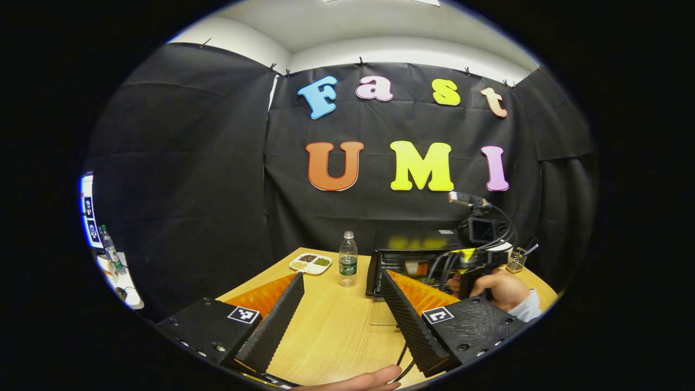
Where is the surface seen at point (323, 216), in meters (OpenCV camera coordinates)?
(-0.117, 0.108, 0.901)

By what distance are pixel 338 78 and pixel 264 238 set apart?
121.8 centimetres

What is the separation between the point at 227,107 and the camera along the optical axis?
618 millimetres

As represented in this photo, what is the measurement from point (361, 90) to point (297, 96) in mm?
412

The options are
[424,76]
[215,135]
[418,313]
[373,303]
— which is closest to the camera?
[418,313]

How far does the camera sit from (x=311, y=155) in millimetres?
914

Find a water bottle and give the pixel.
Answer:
(347, 259)

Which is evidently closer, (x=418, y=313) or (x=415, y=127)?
(x=418, y=313)

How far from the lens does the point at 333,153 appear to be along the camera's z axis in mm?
901

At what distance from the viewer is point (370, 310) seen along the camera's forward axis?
15.12 inches

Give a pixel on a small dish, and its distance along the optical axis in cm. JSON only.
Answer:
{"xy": [310, 262], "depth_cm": 64.4}

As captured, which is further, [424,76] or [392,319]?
[424,76]

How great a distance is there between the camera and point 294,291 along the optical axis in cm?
11.2

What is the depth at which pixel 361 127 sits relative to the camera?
2.888ft

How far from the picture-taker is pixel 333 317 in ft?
1.16

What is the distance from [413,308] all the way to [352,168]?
851 mm

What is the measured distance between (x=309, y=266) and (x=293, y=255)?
15.7cm

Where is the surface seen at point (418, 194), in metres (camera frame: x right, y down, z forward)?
(0.372, -0.024, 0.827)

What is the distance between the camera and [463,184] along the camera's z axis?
0.76 meters
